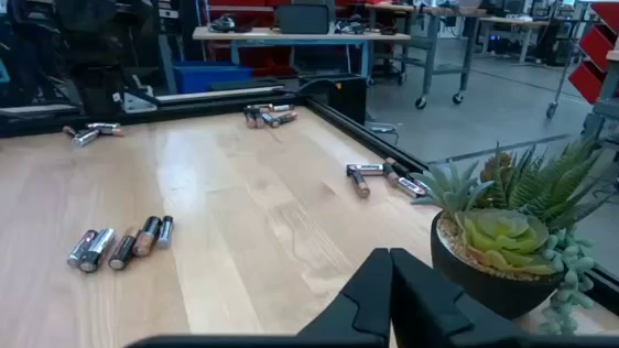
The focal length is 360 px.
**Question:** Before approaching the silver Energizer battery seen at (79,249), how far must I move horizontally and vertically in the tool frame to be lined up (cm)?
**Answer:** 25.6cm left, 9.6cm down

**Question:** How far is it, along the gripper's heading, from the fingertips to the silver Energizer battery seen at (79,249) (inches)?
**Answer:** 7.2in

